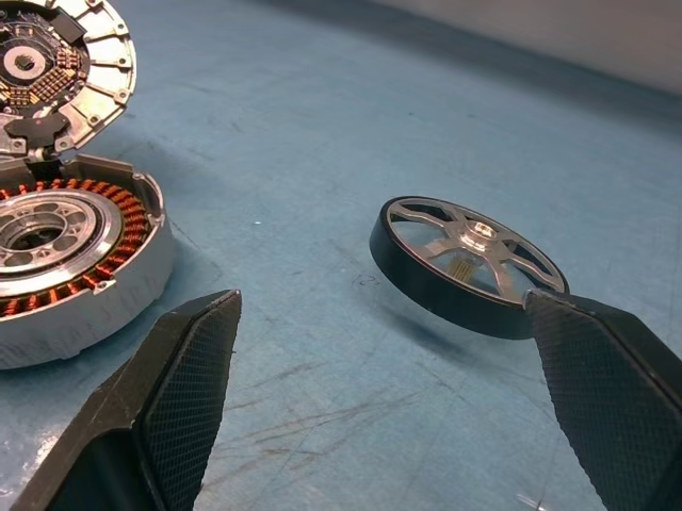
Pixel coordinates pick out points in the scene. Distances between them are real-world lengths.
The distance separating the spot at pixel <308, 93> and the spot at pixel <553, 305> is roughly 310 millimeters.
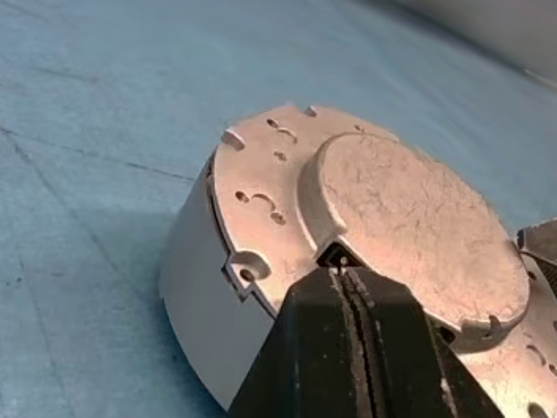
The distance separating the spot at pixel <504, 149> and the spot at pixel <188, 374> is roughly 405 millimeters.
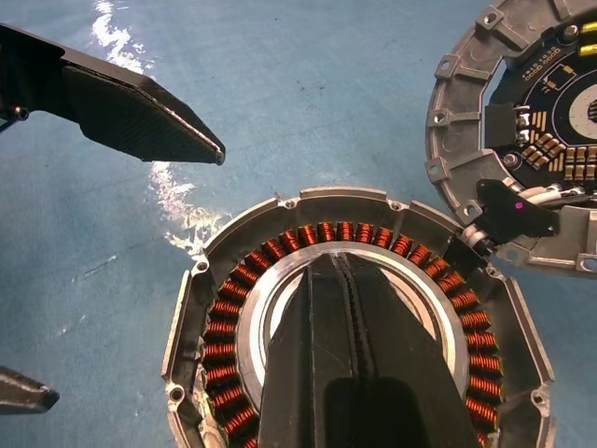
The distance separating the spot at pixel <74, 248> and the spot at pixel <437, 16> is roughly 297 millimeters.
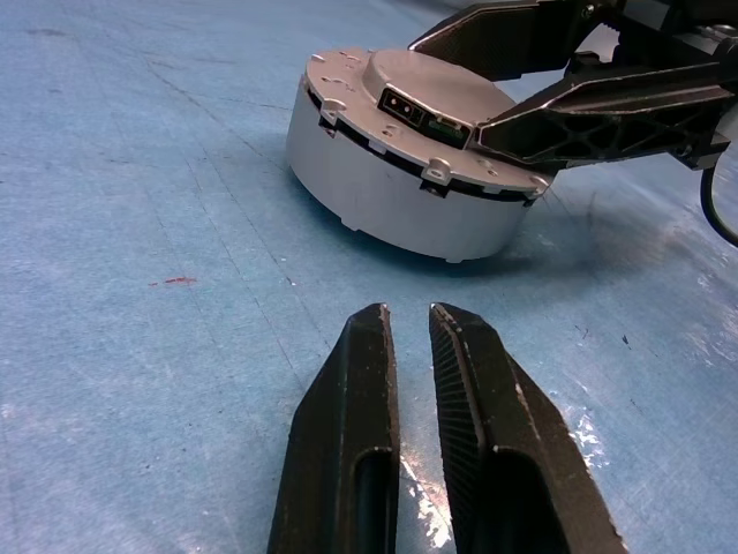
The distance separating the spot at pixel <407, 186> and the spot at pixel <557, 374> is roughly 74 millimeters.
